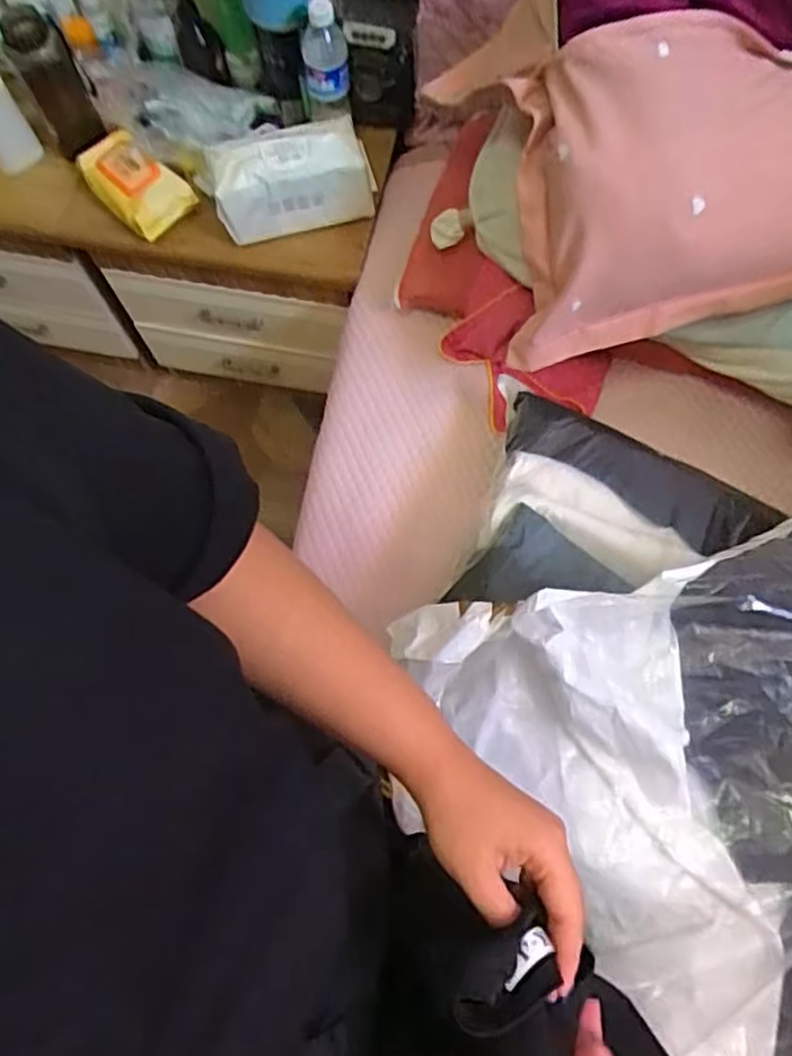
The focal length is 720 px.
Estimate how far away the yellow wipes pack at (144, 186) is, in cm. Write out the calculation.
Endpoints: (92, 146), (177, 223)
True size ~ 17.4 cm
Size in pixels = sqrt((177 - 92)**2 + (223 - 146)**2) = 115 px
Depth = focal length * true size / size in pixels = 720 * 17.4 / 115 = 108.9 cm
